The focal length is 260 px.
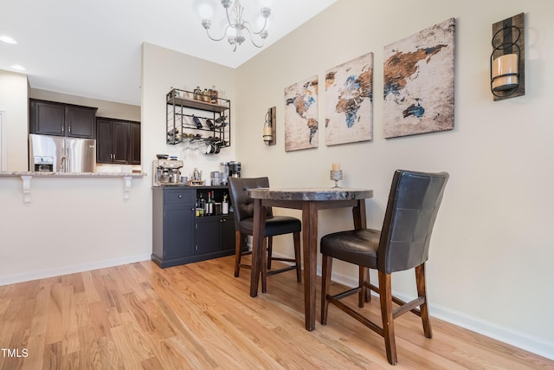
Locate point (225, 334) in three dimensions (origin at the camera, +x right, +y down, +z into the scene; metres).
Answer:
(-0.31, 0.91, 1.60)

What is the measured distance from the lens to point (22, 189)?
2.53 meters

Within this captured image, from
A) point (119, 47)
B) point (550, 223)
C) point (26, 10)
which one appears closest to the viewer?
point (550, 223)

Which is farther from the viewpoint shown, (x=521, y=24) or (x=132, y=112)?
(x=132, y=112)

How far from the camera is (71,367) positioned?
4.34 ft

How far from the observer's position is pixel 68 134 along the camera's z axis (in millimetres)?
4758

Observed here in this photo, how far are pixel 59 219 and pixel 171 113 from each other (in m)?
1.67

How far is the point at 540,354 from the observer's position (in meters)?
1.40

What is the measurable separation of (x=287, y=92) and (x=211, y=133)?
4.32 ft

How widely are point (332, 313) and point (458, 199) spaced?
1.13m

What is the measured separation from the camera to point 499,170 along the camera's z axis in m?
1.55

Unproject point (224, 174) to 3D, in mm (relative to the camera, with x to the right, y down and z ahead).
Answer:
(-710, -141, 3590)

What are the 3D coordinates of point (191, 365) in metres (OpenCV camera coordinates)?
(-0.43, 0.91, 1.34)

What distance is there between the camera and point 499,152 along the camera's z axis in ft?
5.08

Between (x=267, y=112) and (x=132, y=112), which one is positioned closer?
(x=267, y=112)

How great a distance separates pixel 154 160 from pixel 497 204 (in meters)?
3.24

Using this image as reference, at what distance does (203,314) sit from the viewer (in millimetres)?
1855

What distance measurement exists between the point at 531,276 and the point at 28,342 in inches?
112

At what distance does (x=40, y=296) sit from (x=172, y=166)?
5.48 feet

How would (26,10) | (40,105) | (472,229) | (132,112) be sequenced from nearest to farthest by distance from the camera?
(472,229) < (26,10) < (40,105) < (132,112)

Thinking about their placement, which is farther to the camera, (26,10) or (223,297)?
(26,10)

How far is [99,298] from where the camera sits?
2.12 meters

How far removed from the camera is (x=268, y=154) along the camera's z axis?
3.30 metres
